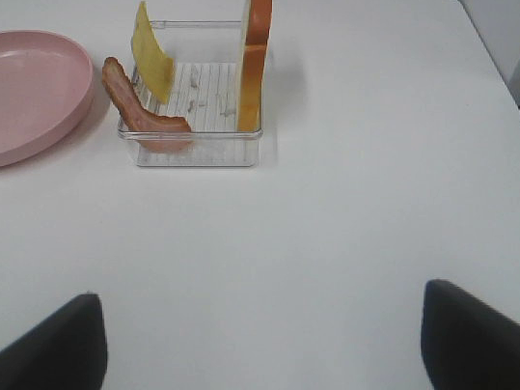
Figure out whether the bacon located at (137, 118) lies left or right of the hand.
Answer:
left
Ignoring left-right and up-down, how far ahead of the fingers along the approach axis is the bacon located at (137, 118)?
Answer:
approximately 34.8 centimetres
